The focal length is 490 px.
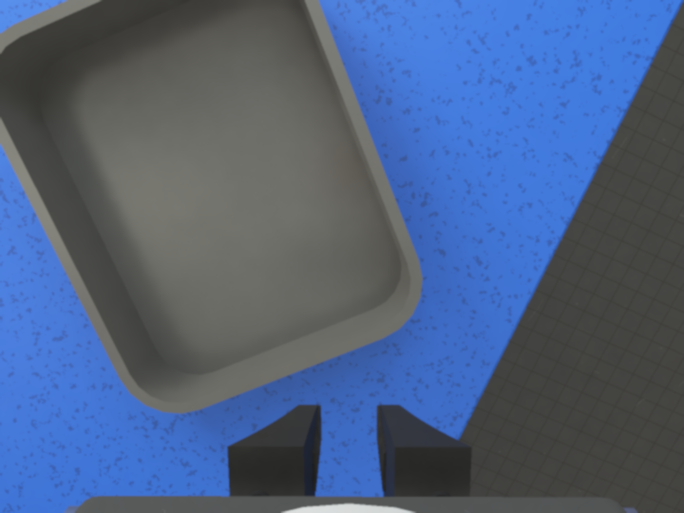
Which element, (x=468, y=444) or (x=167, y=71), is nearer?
(x=167, y=71)

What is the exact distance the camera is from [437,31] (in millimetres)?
234

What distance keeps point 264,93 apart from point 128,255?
0.349ft

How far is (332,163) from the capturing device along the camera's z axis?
0.241 meters

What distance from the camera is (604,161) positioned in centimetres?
96.8

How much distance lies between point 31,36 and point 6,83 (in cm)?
2.5

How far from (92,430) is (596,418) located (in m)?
1.078

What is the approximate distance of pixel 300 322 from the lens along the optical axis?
254 millimetres

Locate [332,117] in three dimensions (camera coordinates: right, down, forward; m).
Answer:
(-0.005, -0.068, 0.237)

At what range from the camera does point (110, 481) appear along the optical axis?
271 mm

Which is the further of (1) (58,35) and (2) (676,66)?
(2) (676,66)

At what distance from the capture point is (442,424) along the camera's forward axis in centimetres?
26.6

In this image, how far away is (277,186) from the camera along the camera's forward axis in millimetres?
242

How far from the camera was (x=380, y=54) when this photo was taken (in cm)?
23.5

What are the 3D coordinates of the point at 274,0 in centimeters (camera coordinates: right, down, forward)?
(-3.2, -12.0, 22.8)

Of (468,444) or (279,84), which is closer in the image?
(279,84)

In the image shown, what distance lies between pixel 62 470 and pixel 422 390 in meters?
0.204
